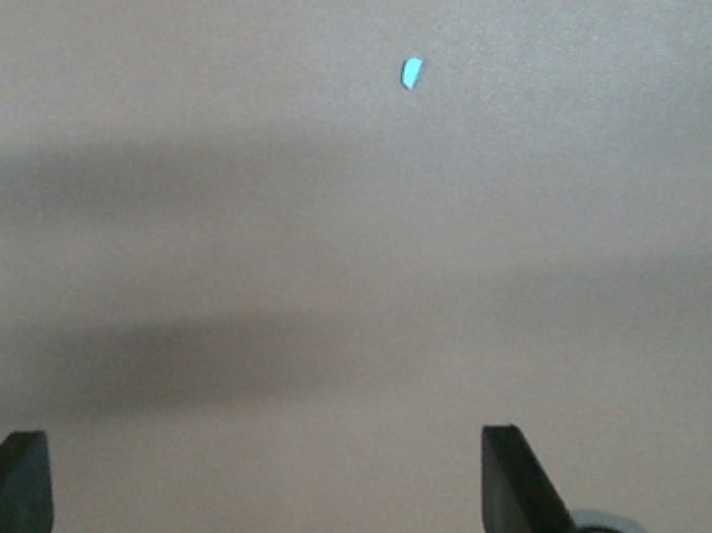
hand lateral shift for the tiny blue crumb at [414, 63]: 2.1 inches right
the tiny blue crumb at [414, 63] vert. offset from the gripper's centerline, wrist cam: 3.4 inches up
the tiny blue crumb at [414, 63] forward offset from fingertips along the gripper's axis: 5.9 inches
